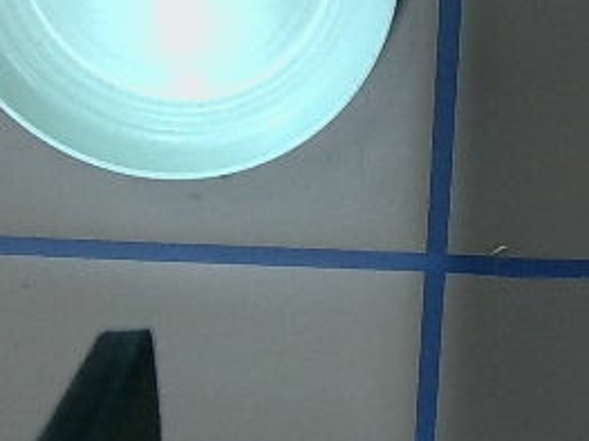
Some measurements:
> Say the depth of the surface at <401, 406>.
Approx. 53.3 cm.
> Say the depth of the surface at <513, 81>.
Approx. 45.6 cm.
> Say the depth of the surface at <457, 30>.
Approx. 44.9 cm.
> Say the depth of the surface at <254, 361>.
Approx. 53.1 cm.
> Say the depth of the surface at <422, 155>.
Approx. 47.6 cm.
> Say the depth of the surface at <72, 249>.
Approx. 51.5 cm.
